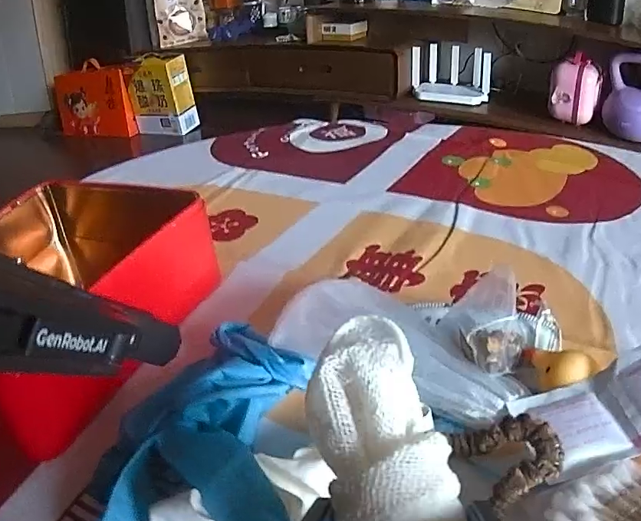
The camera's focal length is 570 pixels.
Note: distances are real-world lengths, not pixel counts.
[request] The spot at 407,40 from the spot at 385,395, distance? No need to be exact.
[reply] about 189 centimetres
[request] How far does the camera sit from the spot at 385,395? No need to be exact.
[reply] about 14 centimetres
[request] Distance of the spot at 21,37 from the lens? No need to be exact.
[reply] about 258 centimetres
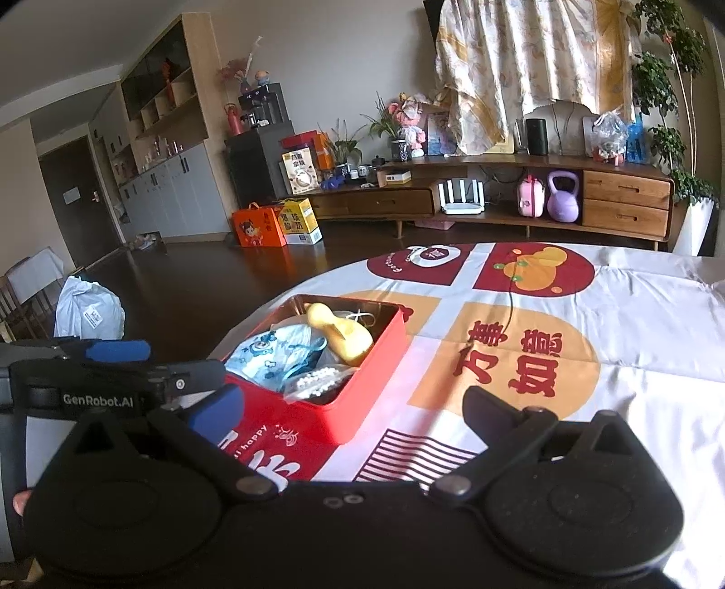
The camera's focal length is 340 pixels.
[request] The spot at 621,255 from the spot at 467,214, distance? No need to be exact.
[reply] about 138 centimetres
[request] How far does the camera sit from the spot at 202,259? No need to be exact.
[reply] about 273 centimetres
[request] Distance of the spot at 467,214 from the lens? No need to be exact.
[reply] about 182 centimetres
